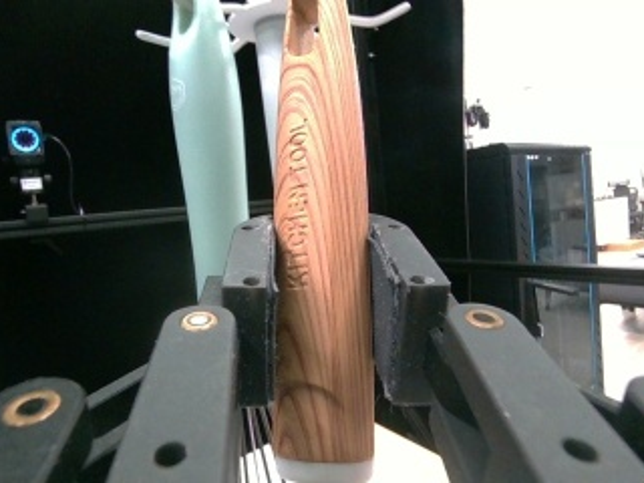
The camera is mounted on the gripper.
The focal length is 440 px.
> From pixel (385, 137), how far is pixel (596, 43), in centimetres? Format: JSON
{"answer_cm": 390.0}
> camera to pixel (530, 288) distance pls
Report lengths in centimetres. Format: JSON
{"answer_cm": 143.6}
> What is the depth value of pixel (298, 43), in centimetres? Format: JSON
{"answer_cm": 10.8}
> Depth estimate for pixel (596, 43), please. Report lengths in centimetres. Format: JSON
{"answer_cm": 421.4}
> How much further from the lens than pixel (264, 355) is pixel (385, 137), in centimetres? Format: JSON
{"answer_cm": 139.6}
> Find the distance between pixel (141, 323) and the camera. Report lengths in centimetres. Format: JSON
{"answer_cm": 117.4}
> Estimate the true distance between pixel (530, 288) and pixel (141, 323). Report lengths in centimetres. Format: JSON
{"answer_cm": 119.0}
